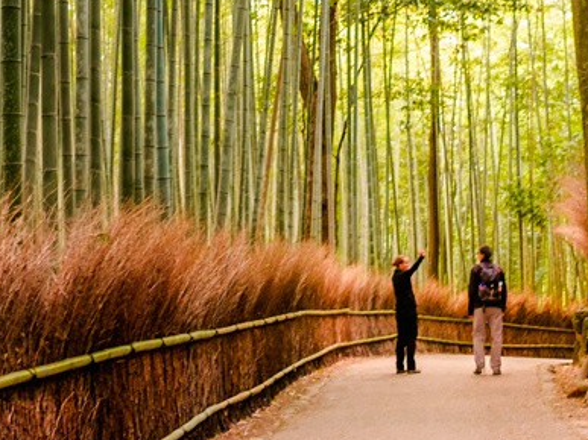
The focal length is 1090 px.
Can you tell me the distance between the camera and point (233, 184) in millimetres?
10148

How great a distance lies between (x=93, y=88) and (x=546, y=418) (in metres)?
3.43

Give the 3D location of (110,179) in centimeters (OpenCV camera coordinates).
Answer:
(-170, -38, 1030)

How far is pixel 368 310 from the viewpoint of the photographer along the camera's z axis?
534 inches

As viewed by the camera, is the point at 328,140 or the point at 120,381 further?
the point at 328,140

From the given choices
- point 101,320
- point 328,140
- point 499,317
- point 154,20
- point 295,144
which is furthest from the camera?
point 328,140

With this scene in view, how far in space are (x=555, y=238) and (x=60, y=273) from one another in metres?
17.5

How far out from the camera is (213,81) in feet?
30.9

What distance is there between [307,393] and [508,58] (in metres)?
13.6

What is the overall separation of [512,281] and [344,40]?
32.6ft

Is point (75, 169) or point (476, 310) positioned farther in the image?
point (476, 310)

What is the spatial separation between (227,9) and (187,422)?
496 inches

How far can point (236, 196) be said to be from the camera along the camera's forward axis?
10935 mm

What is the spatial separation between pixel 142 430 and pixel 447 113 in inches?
816

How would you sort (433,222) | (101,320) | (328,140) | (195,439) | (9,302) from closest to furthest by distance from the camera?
(9,302)
(101,320)
(195,439)
(328,140)
(433,222)

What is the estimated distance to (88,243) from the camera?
4506mm

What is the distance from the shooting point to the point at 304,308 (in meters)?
9.77

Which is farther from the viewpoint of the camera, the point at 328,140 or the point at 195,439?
the point at 328,140

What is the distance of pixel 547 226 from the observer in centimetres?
2150

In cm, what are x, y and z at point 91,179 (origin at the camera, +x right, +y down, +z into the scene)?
(-129, -26, 714)

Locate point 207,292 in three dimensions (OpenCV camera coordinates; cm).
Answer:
(-46, 39, 590)

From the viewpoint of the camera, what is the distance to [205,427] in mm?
6079

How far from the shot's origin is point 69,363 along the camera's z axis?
4.03 meters
